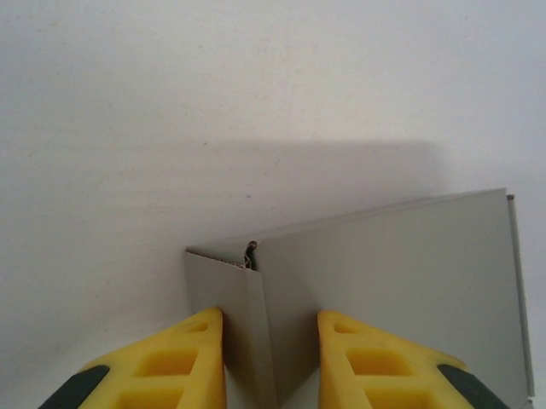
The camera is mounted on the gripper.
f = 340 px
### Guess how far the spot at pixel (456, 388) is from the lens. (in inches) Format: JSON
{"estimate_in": 2.2}

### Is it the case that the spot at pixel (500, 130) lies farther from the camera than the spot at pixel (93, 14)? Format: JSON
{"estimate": true}

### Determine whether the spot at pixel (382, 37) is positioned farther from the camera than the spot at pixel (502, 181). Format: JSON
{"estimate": false}

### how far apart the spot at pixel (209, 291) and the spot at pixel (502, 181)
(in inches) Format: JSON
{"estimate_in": 9.5}

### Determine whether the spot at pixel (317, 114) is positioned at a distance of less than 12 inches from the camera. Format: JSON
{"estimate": true}

